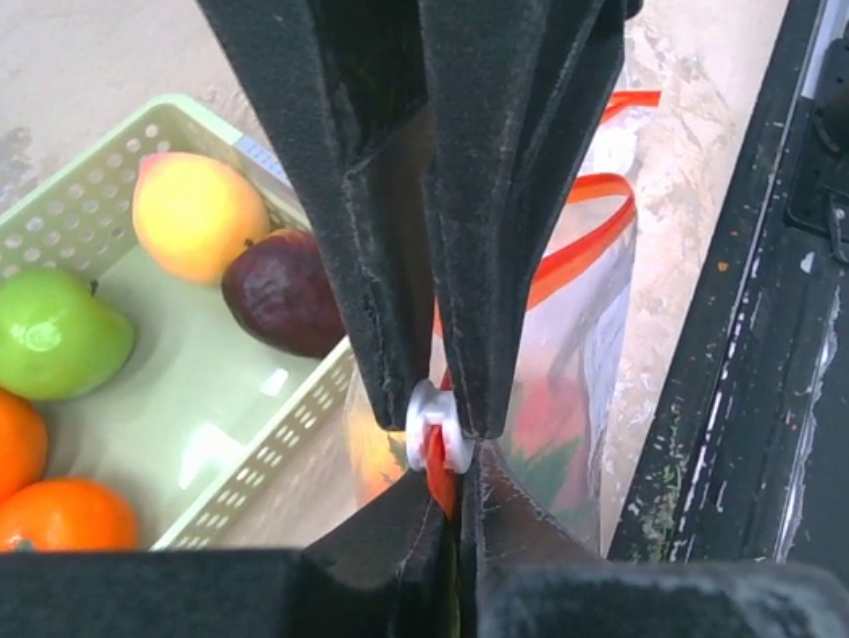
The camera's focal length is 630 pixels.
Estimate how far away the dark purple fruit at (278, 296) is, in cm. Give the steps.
Actual span ≈ 7.0 cm
Edge pixels: (260, 241), (298, 355)
Apparent span = √((298 - 260)² + (355 - 241)²) = 120 px
Depth = focal length · actual span / apparent span = 630 · 7.0 / 120 = 36.8 cm
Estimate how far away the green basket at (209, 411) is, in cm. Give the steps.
Actual span ≈ 21.7 cm
Edge pixels: (55, 176), (280, 469)
Apparent span = √((280 - 55)² + (469 - 176)²) = 369 px
Depth = focal length · actual span / apparent span = 630 · 21.7 / 369 = 37.0 cm
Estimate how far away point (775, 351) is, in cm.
43.4
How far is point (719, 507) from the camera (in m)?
0.39
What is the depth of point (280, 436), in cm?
34.5
